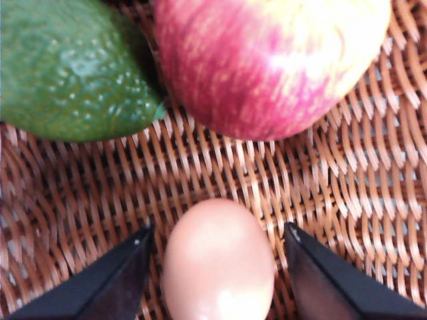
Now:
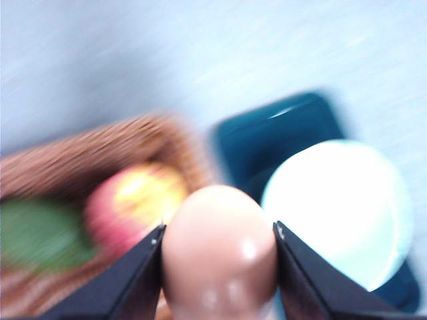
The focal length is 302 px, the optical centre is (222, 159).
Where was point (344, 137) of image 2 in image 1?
out of view
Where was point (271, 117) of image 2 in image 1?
out of view
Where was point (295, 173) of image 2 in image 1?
out of view
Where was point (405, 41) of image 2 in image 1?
out of view
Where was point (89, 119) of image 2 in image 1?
out of view
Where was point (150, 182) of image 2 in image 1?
out of view
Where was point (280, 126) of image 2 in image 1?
out of view
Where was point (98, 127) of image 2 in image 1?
out of view
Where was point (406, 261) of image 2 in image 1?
out of view
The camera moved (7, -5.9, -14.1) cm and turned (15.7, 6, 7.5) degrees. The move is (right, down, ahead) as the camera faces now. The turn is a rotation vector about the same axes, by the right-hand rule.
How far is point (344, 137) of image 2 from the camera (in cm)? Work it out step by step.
Match in image 1: out of view, so can't triangulate
Estimated depth: about 37.0 cm
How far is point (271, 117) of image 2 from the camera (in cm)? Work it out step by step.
Match in image 1: out of view, so can't triangulate
Estimated depth: about 35.5 cm
